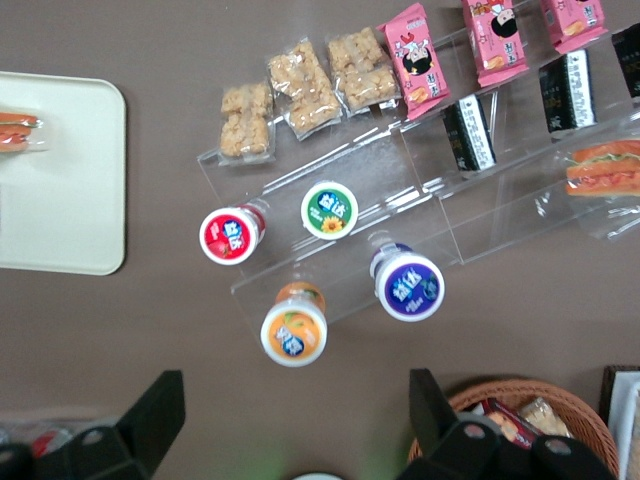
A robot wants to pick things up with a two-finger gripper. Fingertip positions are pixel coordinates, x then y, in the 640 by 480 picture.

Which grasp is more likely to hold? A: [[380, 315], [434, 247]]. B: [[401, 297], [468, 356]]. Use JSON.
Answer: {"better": "A", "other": "finger_hits_object"}

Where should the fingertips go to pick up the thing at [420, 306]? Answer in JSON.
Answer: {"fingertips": [[369, 305], [438, 253]]}

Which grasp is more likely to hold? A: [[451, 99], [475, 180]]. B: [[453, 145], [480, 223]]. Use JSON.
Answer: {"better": "A", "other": "finger_hits_object"}

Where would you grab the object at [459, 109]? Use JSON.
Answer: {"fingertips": [[441, 142], [492, 135]]}

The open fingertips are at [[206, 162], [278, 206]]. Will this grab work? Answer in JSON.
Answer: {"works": false, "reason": "misses"}

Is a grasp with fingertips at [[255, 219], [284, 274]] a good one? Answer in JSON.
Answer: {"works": false, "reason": "finger_hits_object"}

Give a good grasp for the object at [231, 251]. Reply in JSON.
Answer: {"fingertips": [[218, 200], [252, 265]]}

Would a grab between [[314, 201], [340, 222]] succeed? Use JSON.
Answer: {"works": false, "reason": "too_narrow"}

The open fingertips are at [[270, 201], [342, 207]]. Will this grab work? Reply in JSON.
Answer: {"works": false, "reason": "finger_hits_object"}

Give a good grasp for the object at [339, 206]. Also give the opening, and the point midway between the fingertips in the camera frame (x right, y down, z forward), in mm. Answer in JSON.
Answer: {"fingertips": [[293, 208], [365, 210]], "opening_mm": 74, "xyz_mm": [5, -32, 396]}

